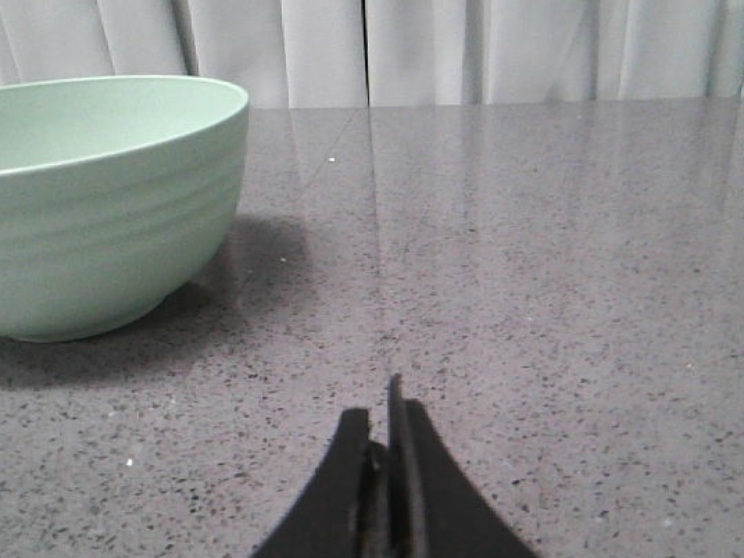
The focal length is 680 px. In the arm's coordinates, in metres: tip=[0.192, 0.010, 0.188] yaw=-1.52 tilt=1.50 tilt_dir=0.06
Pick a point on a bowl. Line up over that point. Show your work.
Bowl: at (85, 193)
Going straight down, the gripper lands: below the image
Error right in the image ≈ -0.108 m
Error up in the image ≈ 0.145 m
Image right, in the arm's axes = (cos(yaw), sin(yaw)) = (cos(-1.52), sin(-1.52)) = (0.051, -0.999)
Image up, in the arm's axes = (-sin(yaw), cos(yaw)) = (0.999, 0.051)
Move = error right × image right + error up × image up = -0.108 × (0.051, -0.999) + 0.145 × (0.999, 0.051) = (0.139, 0.115) m
New position = tip + move = (0.192, 0.010) + (0.139, 0.115) = (0.331, 0.125) m
Distance to move = √(0.139² + 0.115²) = 0.180 m
Already lined up (within 0.02 m)? 0.180 ≥ 0.02, so no
